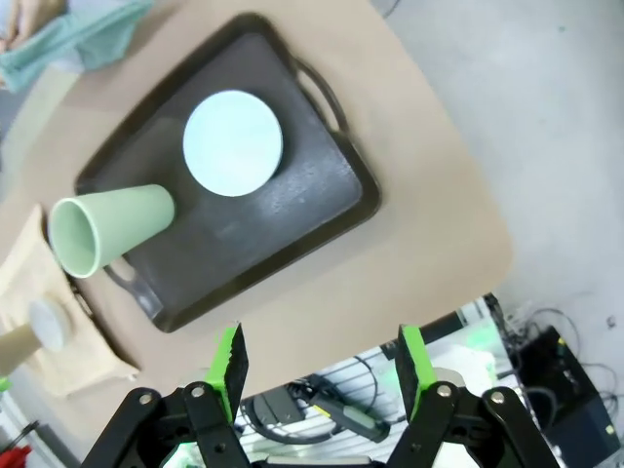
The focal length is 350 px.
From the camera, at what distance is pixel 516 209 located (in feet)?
3.98

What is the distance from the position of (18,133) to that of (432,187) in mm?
2382

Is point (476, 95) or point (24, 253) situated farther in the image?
point (476, 95)

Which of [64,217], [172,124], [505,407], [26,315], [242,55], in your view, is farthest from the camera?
[26,315]

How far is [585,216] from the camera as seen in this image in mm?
1148

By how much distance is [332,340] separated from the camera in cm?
47.2

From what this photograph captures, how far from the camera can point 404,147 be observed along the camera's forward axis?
38.5cm

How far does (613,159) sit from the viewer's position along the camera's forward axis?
1.05m

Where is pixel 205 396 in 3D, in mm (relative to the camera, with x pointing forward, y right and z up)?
(99, -33, -48)

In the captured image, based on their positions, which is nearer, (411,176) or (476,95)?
(411,176)

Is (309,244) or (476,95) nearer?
(309,244)

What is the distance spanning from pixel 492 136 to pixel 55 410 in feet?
5.63

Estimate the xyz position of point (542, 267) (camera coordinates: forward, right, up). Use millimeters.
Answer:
(1249, 949, -112)

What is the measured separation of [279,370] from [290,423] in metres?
0.30

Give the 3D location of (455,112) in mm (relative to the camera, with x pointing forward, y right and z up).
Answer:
(1164, 521, 466)

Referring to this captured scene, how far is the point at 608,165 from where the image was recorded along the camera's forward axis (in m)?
1.06

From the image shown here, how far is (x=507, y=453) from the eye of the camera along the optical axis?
74 millimetres

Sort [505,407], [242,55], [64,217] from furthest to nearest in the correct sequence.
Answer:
[242,55], [64,217], [505,407]

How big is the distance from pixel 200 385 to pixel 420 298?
0.37m

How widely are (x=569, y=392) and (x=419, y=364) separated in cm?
127.8

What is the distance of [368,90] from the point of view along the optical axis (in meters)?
0.38

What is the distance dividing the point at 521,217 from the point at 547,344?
0.54 meters

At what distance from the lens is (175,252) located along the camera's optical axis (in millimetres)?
481
